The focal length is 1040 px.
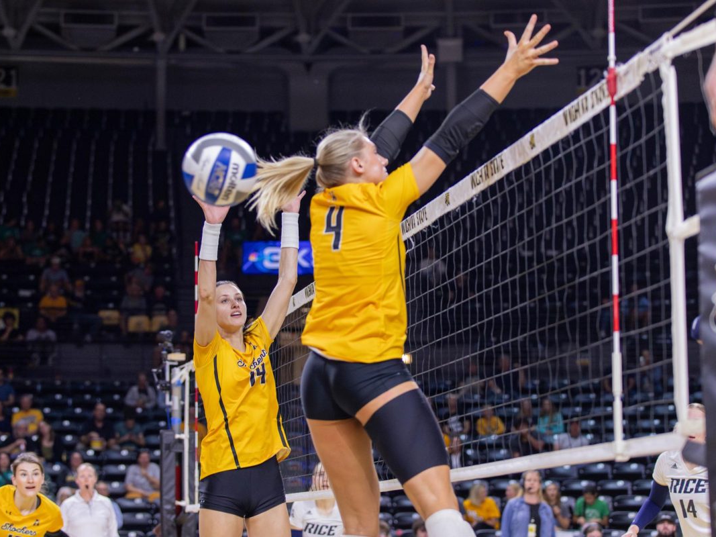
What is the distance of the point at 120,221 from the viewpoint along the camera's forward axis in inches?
856

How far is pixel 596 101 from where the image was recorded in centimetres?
444

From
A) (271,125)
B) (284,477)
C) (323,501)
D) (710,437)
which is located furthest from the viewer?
(271,125)

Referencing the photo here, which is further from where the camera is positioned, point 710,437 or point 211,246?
point 211,246

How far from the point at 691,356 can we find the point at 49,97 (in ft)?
50.6

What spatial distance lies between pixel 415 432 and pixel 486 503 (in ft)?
33.2

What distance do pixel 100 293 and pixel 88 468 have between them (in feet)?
32.0

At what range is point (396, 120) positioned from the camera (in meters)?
4.29

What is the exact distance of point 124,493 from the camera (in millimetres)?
14758

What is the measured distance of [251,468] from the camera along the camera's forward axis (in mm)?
5884

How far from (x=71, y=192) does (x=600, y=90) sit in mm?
19698

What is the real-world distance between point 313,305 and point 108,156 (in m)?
20.3

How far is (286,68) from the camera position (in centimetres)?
2299

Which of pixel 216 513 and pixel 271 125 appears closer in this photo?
pixel 216 513

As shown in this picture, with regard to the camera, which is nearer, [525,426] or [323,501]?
[323,501]

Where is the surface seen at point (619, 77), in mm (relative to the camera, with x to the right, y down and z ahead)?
(1078, -788, 4290)

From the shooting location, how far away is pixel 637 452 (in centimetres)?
398

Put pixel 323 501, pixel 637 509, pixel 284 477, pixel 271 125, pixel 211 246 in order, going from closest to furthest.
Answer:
pixel 211 246 → pixel 284 477 → pixel 323 501 → pixel 637 509 → pixel 271 125

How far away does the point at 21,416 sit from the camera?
53.0 ft

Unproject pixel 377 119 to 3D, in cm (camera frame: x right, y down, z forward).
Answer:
(44, -336, 2356)

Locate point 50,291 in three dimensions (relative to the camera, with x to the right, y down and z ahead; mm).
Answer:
(-5739, 432, 19550)

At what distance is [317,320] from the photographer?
4.01 meters

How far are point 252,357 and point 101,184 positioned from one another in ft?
58.3
